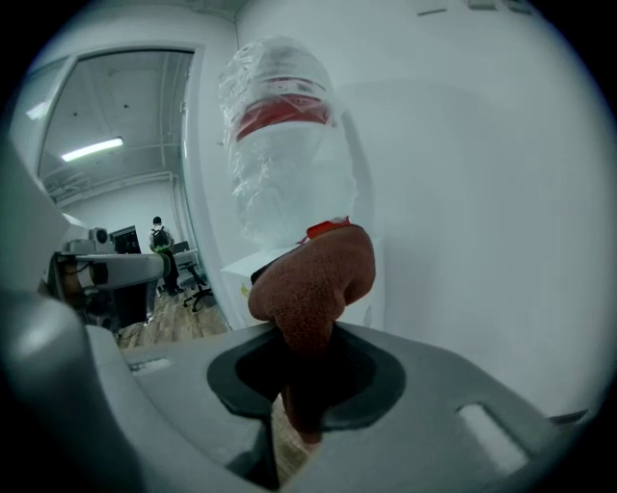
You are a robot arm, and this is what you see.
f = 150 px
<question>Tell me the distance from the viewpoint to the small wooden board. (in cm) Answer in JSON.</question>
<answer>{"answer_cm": null}</answer>
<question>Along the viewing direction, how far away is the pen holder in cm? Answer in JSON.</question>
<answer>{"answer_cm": null}</answer>
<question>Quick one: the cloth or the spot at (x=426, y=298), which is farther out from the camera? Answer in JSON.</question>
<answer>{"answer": "spot at (x=426, y=298)"}</answer>
